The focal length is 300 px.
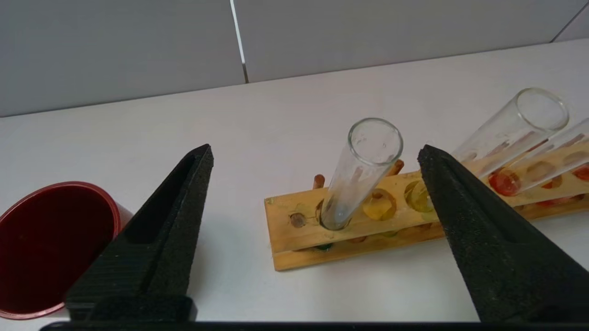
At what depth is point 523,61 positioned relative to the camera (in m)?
0.39

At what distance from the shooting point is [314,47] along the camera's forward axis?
13.18 inches

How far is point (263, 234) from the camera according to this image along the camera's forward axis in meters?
0.28

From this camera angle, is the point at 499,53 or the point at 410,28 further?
the point at 499,53

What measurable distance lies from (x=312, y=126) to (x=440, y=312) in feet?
0.70

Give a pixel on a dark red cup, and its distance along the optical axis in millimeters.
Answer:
(45, 243), 208 millimeters

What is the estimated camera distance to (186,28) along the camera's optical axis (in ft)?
0.93

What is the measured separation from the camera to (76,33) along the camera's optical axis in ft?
0.88

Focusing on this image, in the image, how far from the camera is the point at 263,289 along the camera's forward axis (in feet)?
0.83

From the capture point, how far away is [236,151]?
32.0 centimetres

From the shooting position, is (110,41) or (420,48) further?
(420,48)

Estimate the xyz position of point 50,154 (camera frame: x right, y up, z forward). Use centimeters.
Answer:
(-26.1, 0.9, 31.8)

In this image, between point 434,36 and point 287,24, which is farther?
point 434,36

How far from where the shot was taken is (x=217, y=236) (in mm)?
276

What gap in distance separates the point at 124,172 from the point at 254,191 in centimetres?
13.8

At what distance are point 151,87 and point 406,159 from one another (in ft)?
0.98

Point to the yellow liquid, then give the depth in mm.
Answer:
[417, 198], 190 mm

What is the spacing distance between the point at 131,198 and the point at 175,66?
5.76 inches

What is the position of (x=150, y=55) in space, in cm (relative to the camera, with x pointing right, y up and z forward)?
(-14.5, 11.0, 30.3)
